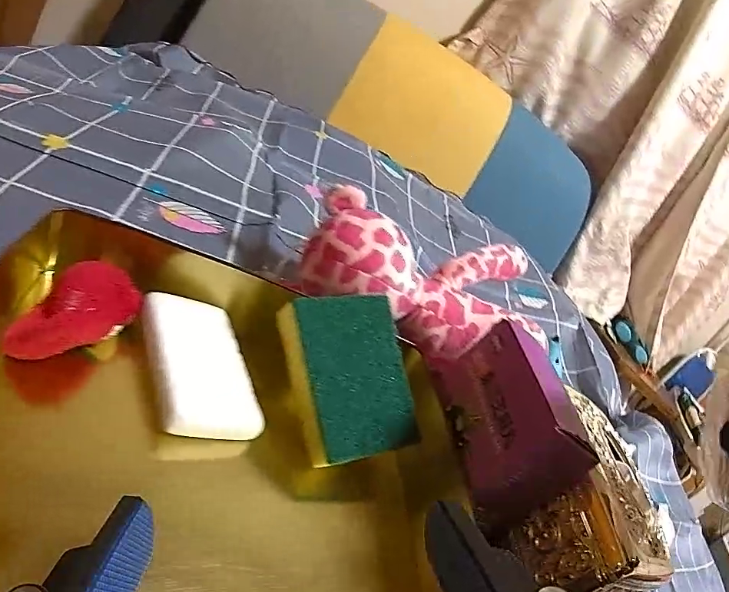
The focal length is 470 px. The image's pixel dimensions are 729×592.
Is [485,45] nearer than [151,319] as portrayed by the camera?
No

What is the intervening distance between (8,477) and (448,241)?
0.83 metres

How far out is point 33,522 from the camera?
0.14 meters

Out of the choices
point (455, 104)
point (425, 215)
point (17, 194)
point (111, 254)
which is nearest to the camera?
point (111, 254)

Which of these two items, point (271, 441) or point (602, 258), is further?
point (602, 258)

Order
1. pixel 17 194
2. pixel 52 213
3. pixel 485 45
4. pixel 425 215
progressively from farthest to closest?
pixel 485 45
pixel 425 215
pixel 17 194
pixel 52 213

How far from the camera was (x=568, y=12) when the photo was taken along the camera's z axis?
105.4 centimetres

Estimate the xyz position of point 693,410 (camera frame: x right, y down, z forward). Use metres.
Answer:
(1.487, 0.419, 1.689)

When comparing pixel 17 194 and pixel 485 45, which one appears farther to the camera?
pixel 485 45

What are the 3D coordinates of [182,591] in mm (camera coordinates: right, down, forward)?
(-76, 127, 164)

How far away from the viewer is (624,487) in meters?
0.26

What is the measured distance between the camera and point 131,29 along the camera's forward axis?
890 mm

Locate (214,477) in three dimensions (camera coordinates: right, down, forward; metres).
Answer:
(-0.077, 0.093, 0.223)

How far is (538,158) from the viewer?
3.775 ft

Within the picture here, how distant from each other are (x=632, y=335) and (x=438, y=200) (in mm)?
830

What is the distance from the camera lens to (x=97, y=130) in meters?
0.46

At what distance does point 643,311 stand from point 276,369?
138.5 cm

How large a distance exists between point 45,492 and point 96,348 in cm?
9.9

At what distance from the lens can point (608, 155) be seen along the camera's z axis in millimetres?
1225

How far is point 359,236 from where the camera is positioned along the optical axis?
1.148 ft

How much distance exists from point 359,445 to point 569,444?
0.12 metres

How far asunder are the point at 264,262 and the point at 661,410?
142.0 cm

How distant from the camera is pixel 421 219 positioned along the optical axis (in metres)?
0.87
